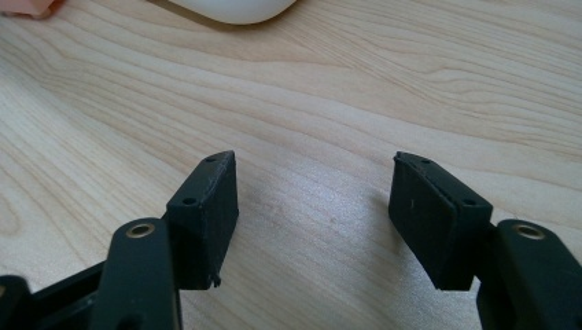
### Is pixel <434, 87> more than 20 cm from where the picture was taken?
No.

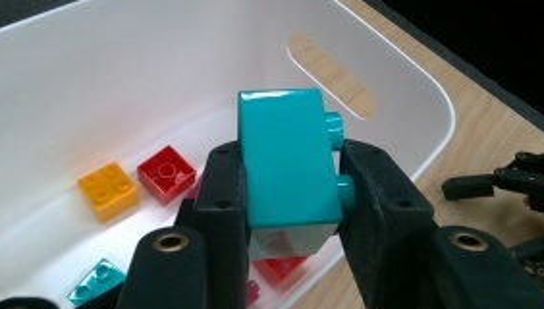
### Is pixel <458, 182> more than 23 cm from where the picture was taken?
Yes.

